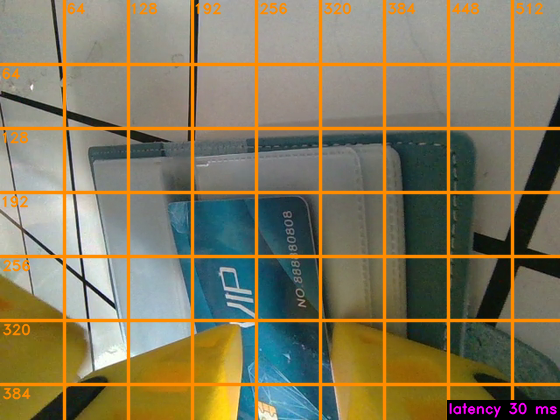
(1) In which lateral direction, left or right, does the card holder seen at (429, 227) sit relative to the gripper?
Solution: right
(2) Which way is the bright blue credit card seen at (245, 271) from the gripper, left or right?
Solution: left
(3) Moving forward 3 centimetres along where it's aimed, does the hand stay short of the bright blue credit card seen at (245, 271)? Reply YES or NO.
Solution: NO
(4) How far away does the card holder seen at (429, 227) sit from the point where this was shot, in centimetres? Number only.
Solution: 7.3
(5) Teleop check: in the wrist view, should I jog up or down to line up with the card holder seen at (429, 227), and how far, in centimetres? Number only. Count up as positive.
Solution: 3.7
